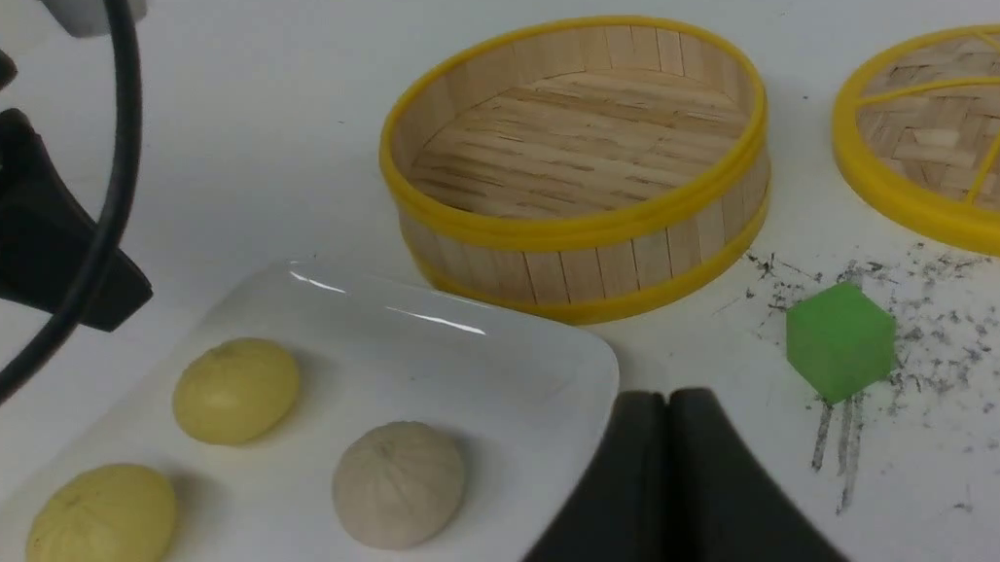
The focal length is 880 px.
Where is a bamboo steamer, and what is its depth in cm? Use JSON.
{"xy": [577, 157], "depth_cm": 52.2}
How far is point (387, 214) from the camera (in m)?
0.55
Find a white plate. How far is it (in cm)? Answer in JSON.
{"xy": [412, 354], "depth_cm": 44.3}
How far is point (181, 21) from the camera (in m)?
0.83
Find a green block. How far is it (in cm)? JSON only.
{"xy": [840, 330], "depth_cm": 38.0}
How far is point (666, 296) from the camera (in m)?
0.45
